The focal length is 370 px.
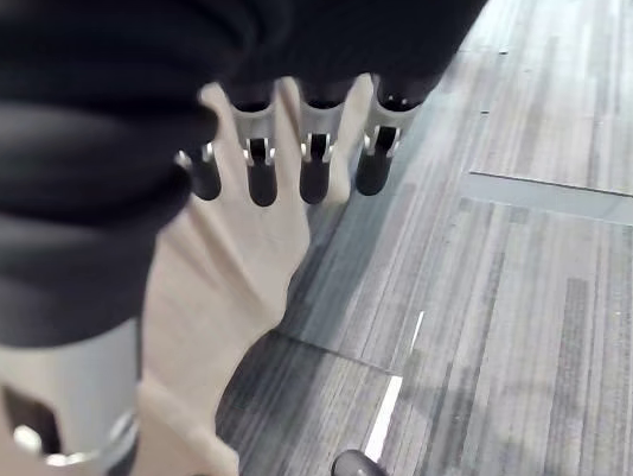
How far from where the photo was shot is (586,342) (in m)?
0.57

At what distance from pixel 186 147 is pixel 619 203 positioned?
87.4 centimetres

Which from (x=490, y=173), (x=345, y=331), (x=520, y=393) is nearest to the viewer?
(x=520, y=393)

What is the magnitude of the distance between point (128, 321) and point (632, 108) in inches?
43.73

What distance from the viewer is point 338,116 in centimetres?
15.2

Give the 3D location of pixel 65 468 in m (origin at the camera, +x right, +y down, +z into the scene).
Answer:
(-0.053, 0.048, 0.073)

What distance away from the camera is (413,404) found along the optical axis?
559 millimetres

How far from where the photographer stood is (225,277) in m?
0.37

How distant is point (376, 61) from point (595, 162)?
35.49 inches

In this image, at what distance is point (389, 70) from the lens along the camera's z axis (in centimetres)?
8.3

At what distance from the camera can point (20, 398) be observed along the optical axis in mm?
64

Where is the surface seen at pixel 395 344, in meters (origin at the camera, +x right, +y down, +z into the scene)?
(0.134, 0.183, 0.620)

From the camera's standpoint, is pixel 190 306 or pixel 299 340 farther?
pixel 299 340

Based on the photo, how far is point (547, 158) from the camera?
0.81 m

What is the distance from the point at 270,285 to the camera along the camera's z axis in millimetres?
449

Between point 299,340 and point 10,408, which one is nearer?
point 10,408

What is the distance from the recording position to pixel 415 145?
90.5cm

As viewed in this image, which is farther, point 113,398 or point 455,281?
point 455,281

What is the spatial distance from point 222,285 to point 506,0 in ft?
4.37

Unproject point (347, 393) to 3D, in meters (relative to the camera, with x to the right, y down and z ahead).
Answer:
(0.051, 0.254, 0.585)

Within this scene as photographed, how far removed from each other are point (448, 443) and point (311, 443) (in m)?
0.20

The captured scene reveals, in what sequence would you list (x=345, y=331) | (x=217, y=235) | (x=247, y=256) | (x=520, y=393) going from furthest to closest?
(x=345, y=331) > (x=520, y=393) > (x=247, y=256) > (x=217, y=235)

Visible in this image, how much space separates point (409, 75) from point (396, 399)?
572 mm
